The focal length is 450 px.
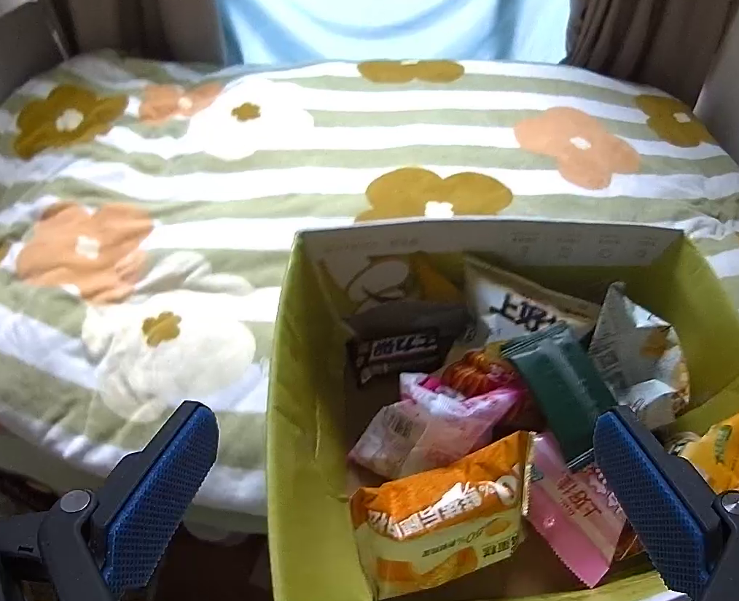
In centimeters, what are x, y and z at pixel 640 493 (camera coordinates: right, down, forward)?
(6.1, 4.5, 8.2)

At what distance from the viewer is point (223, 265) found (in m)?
0.677

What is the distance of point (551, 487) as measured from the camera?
25.1cm

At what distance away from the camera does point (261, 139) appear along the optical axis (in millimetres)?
868

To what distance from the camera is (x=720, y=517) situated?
0.058 meters

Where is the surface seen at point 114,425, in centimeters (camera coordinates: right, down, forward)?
(-34.8, 17.1, 52.2)

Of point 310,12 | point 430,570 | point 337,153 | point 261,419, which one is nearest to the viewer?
point 430,570

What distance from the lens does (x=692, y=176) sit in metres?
0.803

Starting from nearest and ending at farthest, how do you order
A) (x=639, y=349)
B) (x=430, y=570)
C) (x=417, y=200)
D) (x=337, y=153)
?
(x=430, y=570) → (x=639, y=349) → (x=417, y=200) → (x=337, y=153)

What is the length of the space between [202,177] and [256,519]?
0.626 m

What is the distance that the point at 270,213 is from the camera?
75.0cm

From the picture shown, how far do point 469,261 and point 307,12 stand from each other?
4.164 ft

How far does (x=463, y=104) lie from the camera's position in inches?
36.85

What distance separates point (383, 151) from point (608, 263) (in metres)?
0.612

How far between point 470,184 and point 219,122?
56.1 cm

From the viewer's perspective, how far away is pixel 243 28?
4.021 ft

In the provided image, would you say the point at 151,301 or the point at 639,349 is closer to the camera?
the point at 639,349

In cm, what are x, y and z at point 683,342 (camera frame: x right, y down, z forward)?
(24.6, 3.6, 29.0)

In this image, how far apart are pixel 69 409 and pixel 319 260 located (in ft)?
1.551

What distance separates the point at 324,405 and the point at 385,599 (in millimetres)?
145

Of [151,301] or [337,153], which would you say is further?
[337,153]

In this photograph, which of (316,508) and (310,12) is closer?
(316,508)

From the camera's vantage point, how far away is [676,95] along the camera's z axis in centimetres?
111.4
